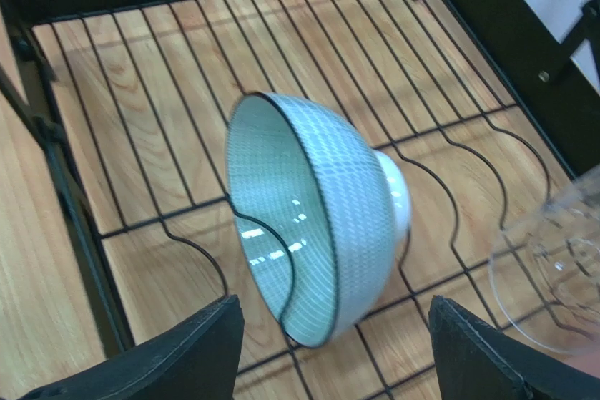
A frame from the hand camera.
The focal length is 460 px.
**Which way should I jog the tool to line it up with the dish rack seen at (x=526, y=86), left or right? Reply in plain English.**
I'm going with right.

**How far left or right of the fingertips is the bowl seen at (x=304, y=224) in millimeters? Reply in plain English.**
16 mm left, roughly.

**Still short of the bowl seen at (x=304, y=224) after the jaws advance 50 mm straight ahead?**
Yes.

**how much further forward from the jaw tips to the dish rack seen at (x=526, y=86)
Report lengths in millimeters. Reply in plain English.**
Something like 202 mm.

